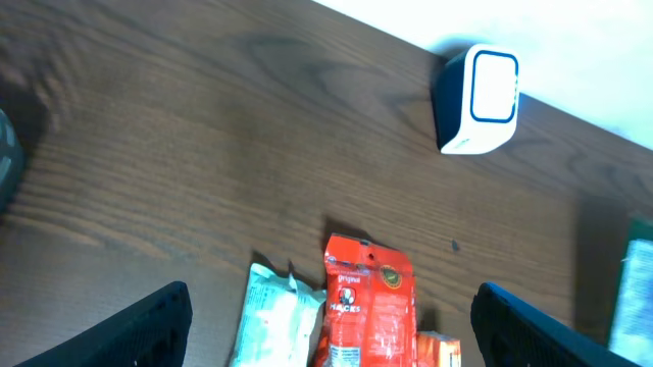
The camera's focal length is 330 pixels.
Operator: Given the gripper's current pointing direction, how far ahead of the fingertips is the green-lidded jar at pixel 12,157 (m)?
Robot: 0.187 m.
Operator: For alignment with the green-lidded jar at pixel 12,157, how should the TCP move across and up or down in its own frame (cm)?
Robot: Left 26.6 cm and down 2.9 cm.
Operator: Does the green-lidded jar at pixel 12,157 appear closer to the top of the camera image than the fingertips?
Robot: Yes.
